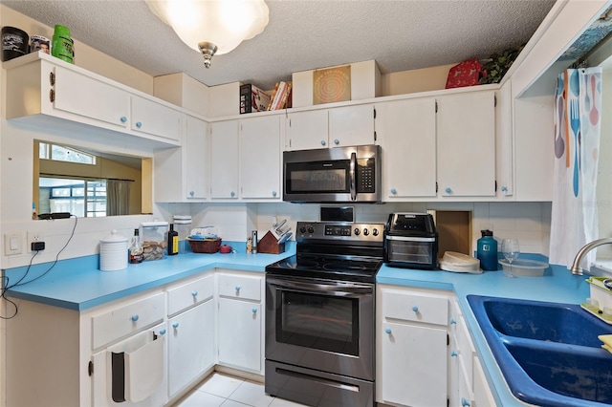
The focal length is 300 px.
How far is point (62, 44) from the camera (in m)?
1.701
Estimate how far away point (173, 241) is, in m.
2.631
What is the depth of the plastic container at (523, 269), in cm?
191.1
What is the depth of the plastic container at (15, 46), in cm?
166.5
